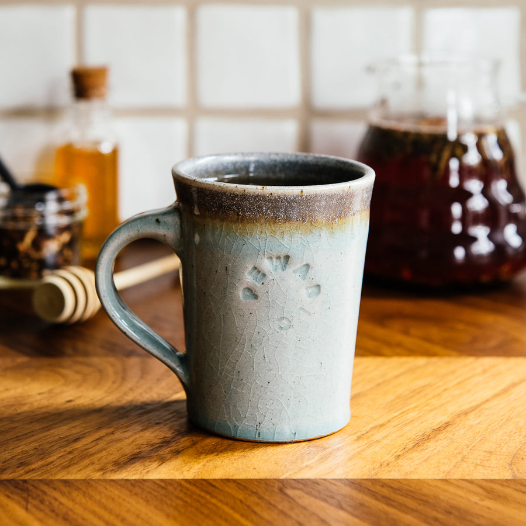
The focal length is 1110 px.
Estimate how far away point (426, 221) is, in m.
0.67
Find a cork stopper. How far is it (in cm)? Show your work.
Pixel: (89, 82)
Edges: (73, 82), (106, 80)
Apparent span = √((106 − 73)² + (82 − 80)²) = 33 px
Actual span ≈ 2.2 cm
Depth = focal length × actual span / apparent span = 1110 × 2.2 / 33 = 74.0 cm
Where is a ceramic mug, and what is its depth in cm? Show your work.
Pixel: (259, 289)
Edges: (259, 153), (261, 440)
Apparent span = √((261 − 259)² + (440 − 153)²) = 287 px
Actual span ≈ 12.4 cm
Depth = focal length × actual span / apparent span = 1110 × 12.4 / 287 = 48.0 cm
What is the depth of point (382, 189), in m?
0.69
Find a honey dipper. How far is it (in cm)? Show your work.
Pixel: (81, 290)
Edges: (33, 307), (178, 261)
Apparent span = √((178 − 33)² + (307 − 261)²) = 152 px
Actual span ≈ 8.5 cm
Depth = focal length × actual span / apparent span = 1110 × 8.5 / 152 = 62.1 cm
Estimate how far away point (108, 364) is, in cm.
57.5
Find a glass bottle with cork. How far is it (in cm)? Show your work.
Pixel: (91, 158)
Edges: (86, 66), (96, 254)
Apparent span = √((96 − 86)² + (254 − 66)²) = 188 px
Actual span ≈ 12.9 cm
Depth = focal length × actual span / apparent span = 1110 × 12.9 / 188 = 76.2 cm
